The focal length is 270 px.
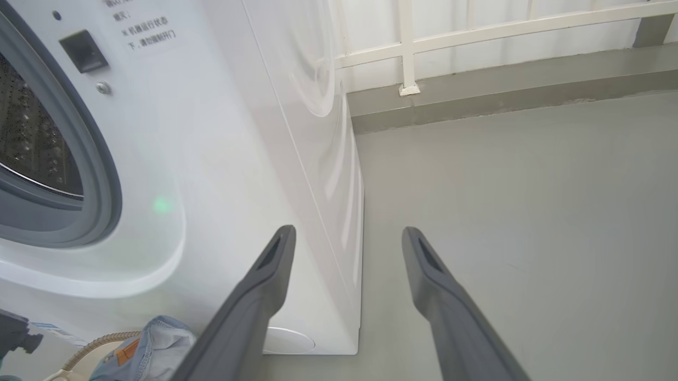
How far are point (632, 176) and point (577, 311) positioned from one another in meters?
0.392

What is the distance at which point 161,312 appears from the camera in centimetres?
34.1

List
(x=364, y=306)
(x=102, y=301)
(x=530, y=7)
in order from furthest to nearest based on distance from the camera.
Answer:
(x=530, y=7) > (x=364, y=306) > (x=102, y=301)

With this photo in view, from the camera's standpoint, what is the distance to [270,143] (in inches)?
6.88

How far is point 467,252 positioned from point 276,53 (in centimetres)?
47.6

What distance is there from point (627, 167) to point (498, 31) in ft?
1.601

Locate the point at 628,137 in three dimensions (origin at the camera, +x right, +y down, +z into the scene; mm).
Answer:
(741, -136, 655)

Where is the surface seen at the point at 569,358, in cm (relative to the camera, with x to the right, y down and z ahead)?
(30.5, 22.3, 34.0)

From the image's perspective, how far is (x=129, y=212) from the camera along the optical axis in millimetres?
247

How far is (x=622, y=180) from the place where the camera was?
21.77 inches

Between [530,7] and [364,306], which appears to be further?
[530,7]

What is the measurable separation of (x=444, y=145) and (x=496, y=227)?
12.96 inches

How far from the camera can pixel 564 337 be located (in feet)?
1.181

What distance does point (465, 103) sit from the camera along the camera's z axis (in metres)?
0.834

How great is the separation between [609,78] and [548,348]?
33.30 inches

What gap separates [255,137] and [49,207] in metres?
0.348

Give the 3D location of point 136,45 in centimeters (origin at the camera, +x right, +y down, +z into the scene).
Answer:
(-10.1, -7.3, 13.1)

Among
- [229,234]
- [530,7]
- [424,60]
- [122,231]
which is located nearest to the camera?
[229,234]

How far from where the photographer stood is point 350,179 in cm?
46.7

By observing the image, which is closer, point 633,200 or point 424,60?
point 633,200

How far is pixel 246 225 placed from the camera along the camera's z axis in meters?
0.213

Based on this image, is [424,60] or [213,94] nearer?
[213,94]

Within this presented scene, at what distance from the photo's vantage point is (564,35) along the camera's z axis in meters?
0.846
